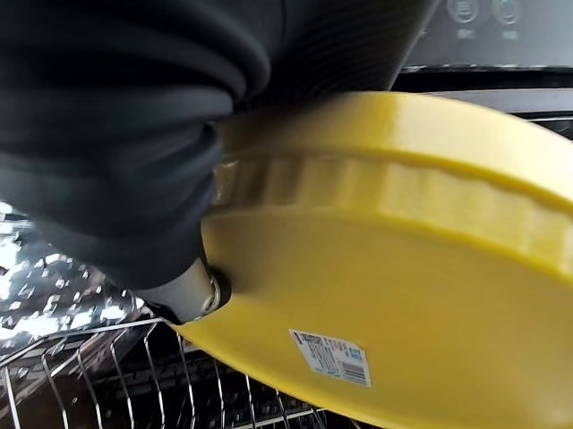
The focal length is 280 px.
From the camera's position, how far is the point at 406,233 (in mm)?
70

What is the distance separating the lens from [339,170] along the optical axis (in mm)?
70

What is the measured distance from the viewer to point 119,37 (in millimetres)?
39

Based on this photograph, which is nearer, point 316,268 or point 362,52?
point 362,52

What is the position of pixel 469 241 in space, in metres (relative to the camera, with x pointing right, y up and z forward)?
(0.043, -0.002, 0.063)

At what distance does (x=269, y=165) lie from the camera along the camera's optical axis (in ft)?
0.25

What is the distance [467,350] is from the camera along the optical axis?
0.342 feet

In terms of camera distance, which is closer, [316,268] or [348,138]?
[348,138]

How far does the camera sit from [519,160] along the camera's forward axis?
0.200 ft

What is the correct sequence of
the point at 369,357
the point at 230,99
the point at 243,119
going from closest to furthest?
the point at 230,99 → the point at 243,119 → the point at 369,357

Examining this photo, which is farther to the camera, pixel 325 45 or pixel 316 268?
pixel 316 268

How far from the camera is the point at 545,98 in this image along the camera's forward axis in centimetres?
17.7

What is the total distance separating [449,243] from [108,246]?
2.98 inches

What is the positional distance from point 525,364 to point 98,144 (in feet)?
0.46

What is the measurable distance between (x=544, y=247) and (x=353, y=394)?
14.6 cm

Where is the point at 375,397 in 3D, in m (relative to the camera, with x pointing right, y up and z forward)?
(0.059, -0.096, 0.164)

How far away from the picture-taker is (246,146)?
0.08 m

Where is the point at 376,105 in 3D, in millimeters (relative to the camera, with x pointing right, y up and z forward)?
(26, 31, 71)

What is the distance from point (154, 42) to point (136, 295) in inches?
2.31

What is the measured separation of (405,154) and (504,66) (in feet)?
0.56

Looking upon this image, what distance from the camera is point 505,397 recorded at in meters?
0.12

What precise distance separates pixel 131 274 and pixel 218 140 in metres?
0.04

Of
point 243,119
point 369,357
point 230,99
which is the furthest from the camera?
point 369,357
